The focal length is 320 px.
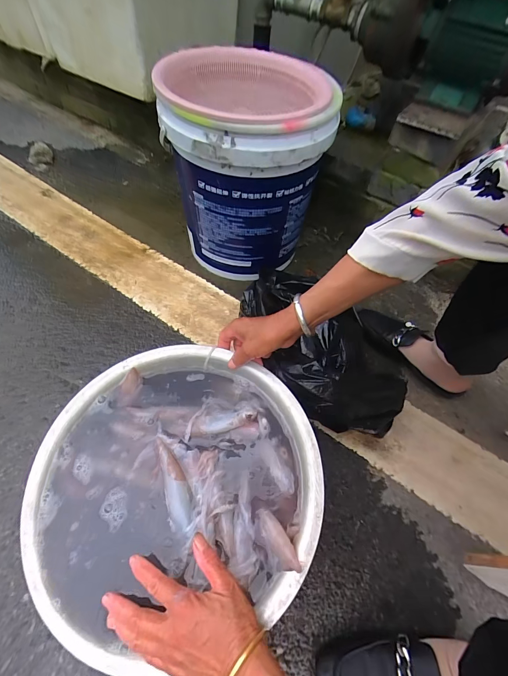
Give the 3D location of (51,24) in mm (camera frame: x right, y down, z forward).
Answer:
(-550, -851, 858)

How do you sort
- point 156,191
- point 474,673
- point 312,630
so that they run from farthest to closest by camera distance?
point 156,191 > point 312,630 > point 474,673

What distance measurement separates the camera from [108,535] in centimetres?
37.3

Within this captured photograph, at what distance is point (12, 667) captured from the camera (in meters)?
0.38

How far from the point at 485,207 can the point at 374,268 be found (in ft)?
0.36

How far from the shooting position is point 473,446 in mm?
572

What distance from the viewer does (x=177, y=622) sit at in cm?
29.6

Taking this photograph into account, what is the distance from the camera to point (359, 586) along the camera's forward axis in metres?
0.45

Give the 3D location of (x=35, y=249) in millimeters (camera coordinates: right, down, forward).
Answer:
(-539, -220, 781)

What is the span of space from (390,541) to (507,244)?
0.44 m

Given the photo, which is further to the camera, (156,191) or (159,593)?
(156,191)

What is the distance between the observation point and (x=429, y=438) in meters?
0.58

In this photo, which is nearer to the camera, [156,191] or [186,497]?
[186,497]

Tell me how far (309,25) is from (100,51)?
544 mm

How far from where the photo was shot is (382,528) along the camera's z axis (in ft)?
1.61

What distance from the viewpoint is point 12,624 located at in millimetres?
402

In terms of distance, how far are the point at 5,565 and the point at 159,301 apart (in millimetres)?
498

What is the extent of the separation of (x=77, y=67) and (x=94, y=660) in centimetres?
127.1

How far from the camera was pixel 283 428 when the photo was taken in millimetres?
446

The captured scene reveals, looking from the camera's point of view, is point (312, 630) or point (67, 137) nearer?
point (312, 630)

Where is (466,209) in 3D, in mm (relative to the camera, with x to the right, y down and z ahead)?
(196, -119, 291)

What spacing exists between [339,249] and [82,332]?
659mm

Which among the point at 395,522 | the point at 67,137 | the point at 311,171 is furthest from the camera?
the point at 67,137
